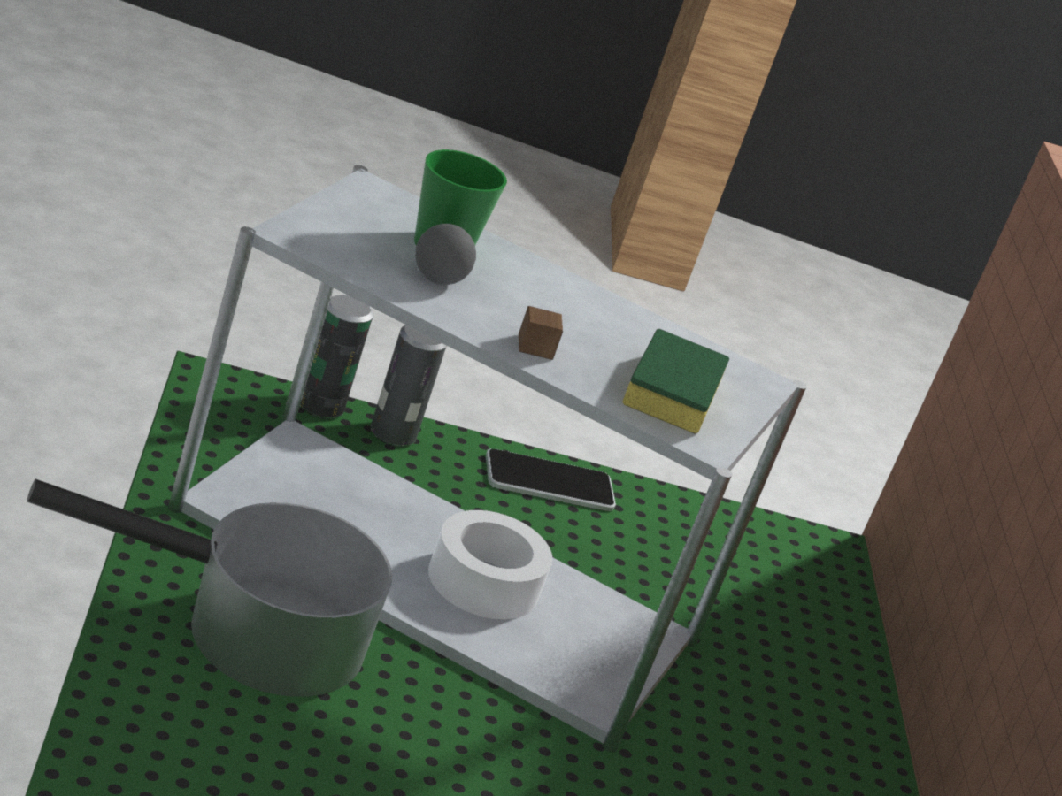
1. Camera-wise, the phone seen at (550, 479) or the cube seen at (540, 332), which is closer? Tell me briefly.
The closer one is the cube.
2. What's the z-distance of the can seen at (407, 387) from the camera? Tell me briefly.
It's roughly 7.5 ft from the lens.
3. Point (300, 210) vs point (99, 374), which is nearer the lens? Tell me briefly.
point (300, 210)
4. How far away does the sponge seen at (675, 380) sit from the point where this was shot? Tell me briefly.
Around 6.2 ft.
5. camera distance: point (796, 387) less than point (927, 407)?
yes
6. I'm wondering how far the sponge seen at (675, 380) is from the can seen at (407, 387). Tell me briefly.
Looks like 1.6 ft.
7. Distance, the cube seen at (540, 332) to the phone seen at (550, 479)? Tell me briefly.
Roughly 1.6 ft in a straight line.
